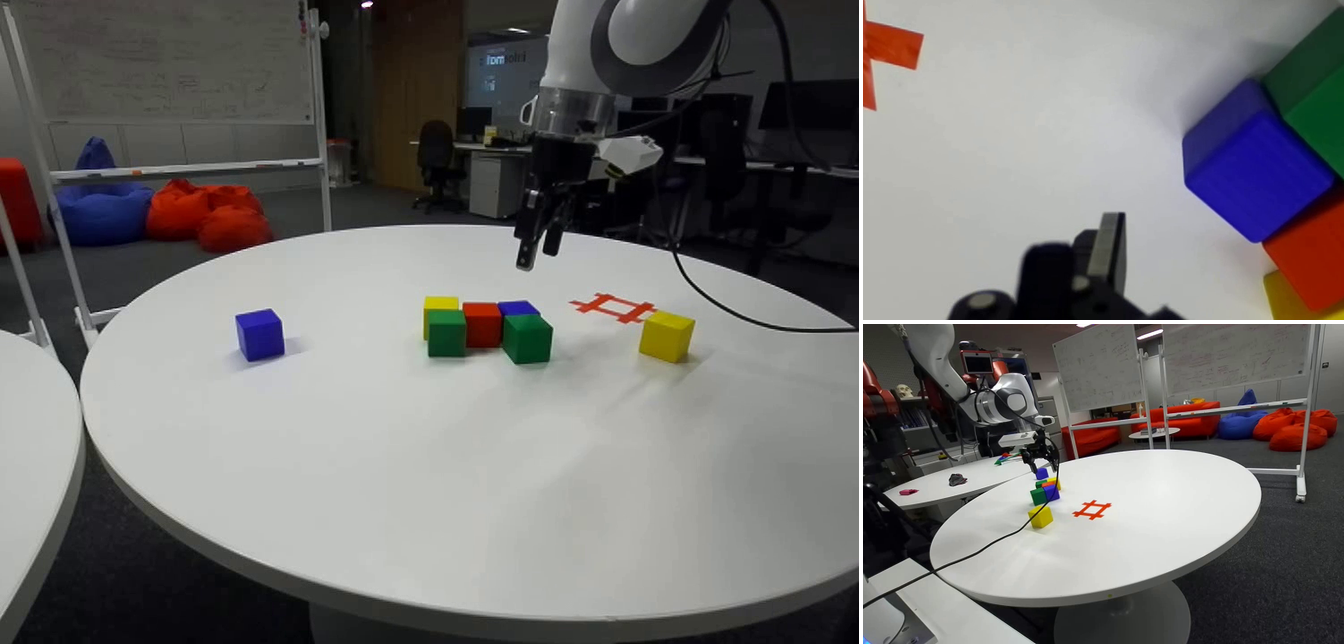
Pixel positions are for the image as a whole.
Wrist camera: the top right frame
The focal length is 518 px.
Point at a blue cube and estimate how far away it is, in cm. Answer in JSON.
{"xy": [1261, 173], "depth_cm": 22.4}
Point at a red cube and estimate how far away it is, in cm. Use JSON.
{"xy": [1334, 248], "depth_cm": 24.0}
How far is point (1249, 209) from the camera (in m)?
0.232
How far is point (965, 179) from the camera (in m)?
0.281
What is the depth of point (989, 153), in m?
0.274
